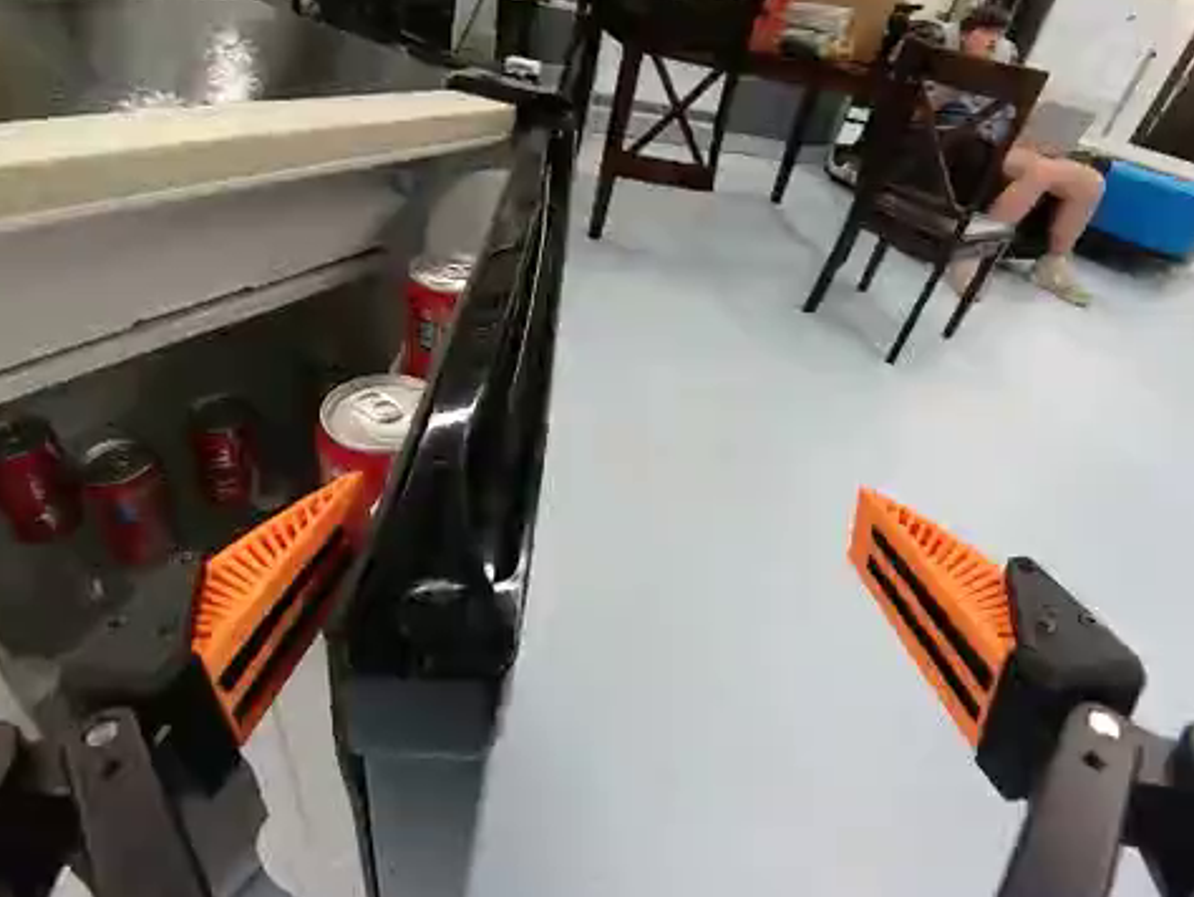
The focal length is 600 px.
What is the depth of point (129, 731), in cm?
9.7
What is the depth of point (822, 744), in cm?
89.9
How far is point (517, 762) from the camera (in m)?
0.80
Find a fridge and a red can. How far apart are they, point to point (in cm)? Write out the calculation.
Fridge: at (26, 280), depth ≈ 31.8 cm
Red can: at (21, 462), depth ≈ 46.5 cm
Difference in the image plane ≈ 19.5 cm
Depth difference = 46.5 - 31.8 = 14.7 cm
Distance = √(difference in the image plane² + depth difference²) = √(19.5² + 14.7²) = 24.4 cm
